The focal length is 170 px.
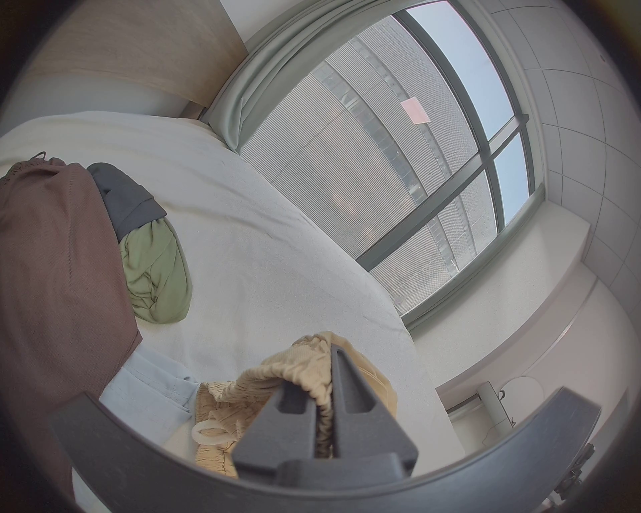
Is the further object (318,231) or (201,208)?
(318,231)

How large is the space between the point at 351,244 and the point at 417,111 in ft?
3.854

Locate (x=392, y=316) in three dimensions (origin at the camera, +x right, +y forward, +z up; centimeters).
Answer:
(48.5, 108.2, -39.8)

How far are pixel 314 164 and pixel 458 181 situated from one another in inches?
47.76

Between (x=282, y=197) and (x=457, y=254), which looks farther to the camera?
(x=457, y=254)

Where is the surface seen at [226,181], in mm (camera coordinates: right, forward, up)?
(-317, 515, 254)

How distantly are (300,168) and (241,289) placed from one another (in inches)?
39.36

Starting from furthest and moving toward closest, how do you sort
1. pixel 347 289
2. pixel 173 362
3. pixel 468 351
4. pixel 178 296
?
pixel 468 351 > pixel 347 289 > pixel 178 296 > pixel 173 362

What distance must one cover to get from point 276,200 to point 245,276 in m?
0.601

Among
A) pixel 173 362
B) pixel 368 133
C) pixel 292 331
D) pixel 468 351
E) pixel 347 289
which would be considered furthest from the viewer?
pixel 468 351

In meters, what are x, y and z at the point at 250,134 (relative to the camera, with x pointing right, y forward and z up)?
(-0.401, 0.835, 0.707)

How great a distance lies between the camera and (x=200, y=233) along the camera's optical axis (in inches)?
11.60

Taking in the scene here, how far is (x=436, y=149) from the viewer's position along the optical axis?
1086 millimetres

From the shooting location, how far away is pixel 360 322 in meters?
0.611

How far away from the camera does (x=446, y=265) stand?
63.20 inches

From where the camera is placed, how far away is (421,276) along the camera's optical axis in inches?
64.37

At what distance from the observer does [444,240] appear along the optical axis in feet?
4.733

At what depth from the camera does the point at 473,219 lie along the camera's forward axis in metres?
1.374

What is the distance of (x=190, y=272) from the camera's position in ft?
0.762

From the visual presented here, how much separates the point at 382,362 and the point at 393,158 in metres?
1.264

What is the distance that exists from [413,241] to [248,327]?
150.2 centimetres

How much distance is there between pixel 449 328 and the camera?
155.3cm

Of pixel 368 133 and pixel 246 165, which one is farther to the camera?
pixel 368 133
